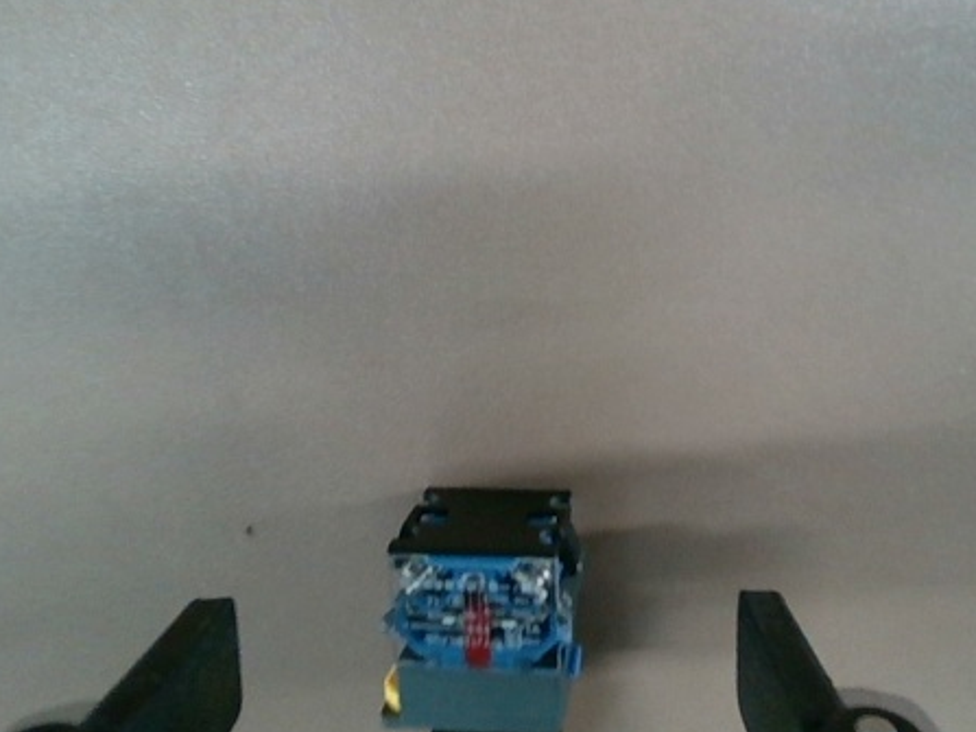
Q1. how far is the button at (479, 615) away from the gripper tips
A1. approx. 0.005 metres

